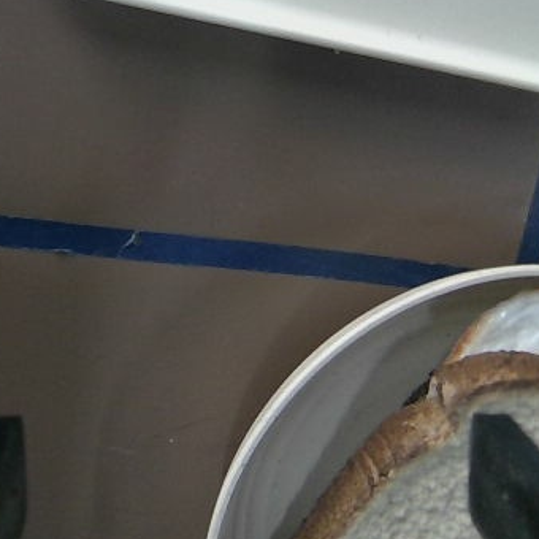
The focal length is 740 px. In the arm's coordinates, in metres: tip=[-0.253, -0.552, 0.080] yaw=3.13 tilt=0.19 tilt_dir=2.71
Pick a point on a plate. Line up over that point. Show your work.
Plate: at (360, 374)
Where the gripper would land: (180, 301)
Gap right in the image ≈ 0.060 m
Gap up in the image ≈ -0.029 m
Image right, in the arm's axes = (cos(yaw), sin(yaw)) = (cos(3.13), sin(3.13)) = (-1.000, 0.012)
Image up, in the arm's axes = (-sin(yaw), cos(yaw)) = (-0.012, -1.000)
Move = gap right × image right + gap up × image up = 0.060 × (-1.000, 0.012) + (-0.029) × (-0.012, -1.000) = (-0.060, 0.030) m
Goal = tip + move = (-0.253, -0.552) + (-0.060, 0.030) = (-0.313, -0.522) m
Length of the move = √((-0.060)² + 0.030²) = 0.067 m
Lined up before moving (within 0.02 m)? 0.067 ≥ 0.02, so no
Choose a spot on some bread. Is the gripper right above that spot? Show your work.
Bread: at (398, 493)
Where the gripper would land: (180, 301)
Gap right in the image ≈ 0.061 m
Gap up in the image ≈ -0.053 m
Image right, in the arm's axes = (cos(yaw), sin(yaw)) = (cos(3.13), sin(3.13)) = (-1.000, 0.012)
Image up, in the arm's axes = (-sin(yaw), cos(yaw)) = (-0.012, -1.000)
Move = gap right × image right + gap up × image up = 0.061 × (-1.000, 0.012) + (-0.053) × (-0.012, -1.000) = (-0.060, 0.054) m
Goal = tip + move = (-0.253, -0.552) + (-0.060, 0.054) = (-0.313, -0.498) m
Length of the move = √((-0.060)² + 0.054²) = 0.081 m
Lined up (within 0.02 m)? 0.081 ≥ 0.02, so no
